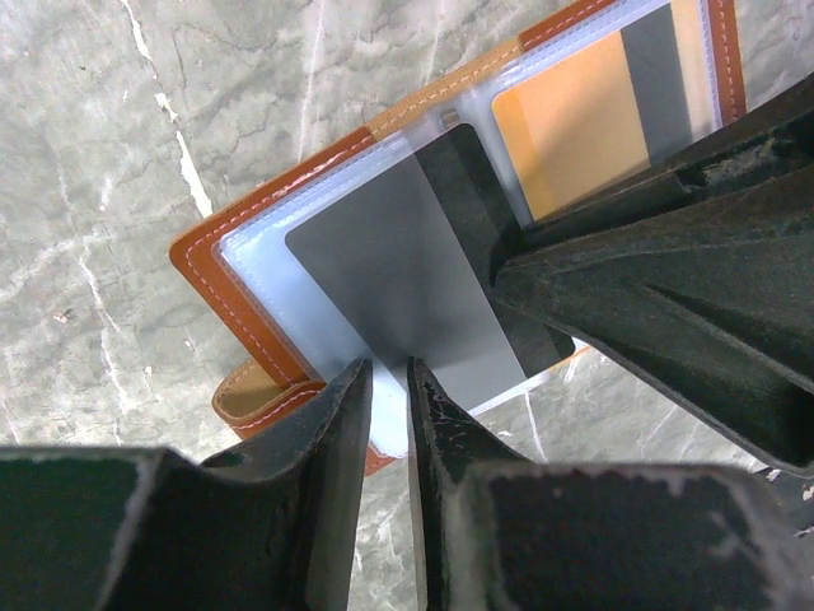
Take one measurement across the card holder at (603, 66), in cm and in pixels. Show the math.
Actual span ~ 16.9 cm
Opposite edges: (220, 389), (741, 77)
Span in the image = sqrt((741 - 220)**2 + (389 - 77)**2) = 607 px
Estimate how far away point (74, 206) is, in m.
0.12
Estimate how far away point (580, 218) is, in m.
0.13
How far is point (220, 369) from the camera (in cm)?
14.5
